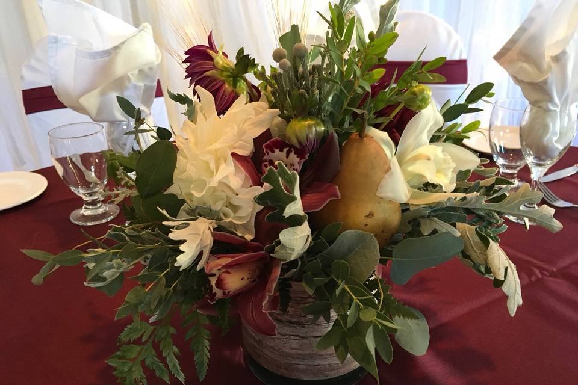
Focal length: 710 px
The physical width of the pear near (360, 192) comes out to 73 mm.
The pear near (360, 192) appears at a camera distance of 585 mm.
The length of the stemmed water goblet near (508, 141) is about 161 mm.
